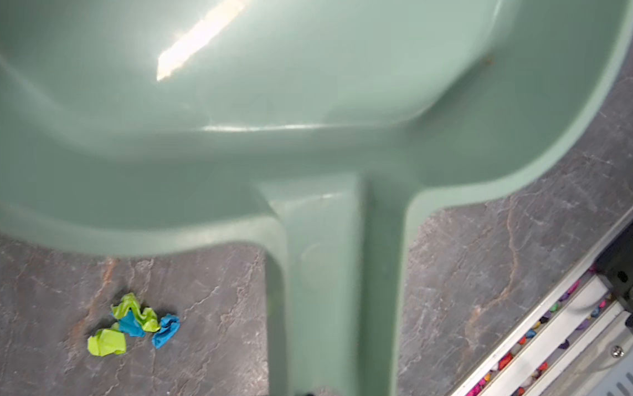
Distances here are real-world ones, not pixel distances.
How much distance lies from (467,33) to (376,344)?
2.72 inches

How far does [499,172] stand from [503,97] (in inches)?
0.80

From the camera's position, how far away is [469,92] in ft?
0.31

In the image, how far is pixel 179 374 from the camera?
273 millimetres

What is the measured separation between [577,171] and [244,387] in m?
0.30

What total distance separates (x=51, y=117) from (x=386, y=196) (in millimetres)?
62

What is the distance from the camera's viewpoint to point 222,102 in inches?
2.90

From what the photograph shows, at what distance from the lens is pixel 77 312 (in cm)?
25.4

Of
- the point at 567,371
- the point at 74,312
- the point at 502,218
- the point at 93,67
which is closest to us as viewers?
the point at 93,67

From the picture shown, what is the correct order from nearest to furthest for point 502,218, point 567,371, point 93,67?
1. point 93,67
2. point 502,218
3. point 567,371

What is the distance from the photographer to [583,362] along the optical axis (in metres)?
0.34

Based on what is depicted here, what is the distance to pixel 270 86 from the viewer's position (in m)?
0.08

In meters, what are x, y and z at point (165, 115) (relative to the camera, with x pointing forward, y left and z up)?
(0.070, 0.030, 0.015)

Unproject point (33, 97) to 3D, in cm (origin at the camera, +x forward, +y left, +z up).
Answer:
(5.9, 4.8, 1.6)

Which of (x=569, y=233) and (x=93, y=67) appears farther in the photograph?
(x=569, y=233)

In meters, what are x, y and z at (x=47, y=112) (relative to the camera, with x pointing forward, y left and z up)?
(0.060, 0.047, 0.014)

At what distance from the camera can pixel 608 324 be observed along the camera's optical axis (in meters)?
0.35

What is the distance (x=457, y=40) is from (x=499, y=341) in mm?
302

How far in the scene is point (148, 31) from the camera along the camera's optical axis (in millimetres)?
63

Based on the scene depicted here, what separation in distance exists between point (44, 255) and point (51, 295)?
2.8 cm

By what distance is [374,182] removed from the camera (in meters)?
0.07

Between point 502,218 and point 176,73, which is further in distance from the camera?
point 502,218

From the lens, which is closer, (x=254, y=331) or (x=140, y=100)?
(x=140, y=100)
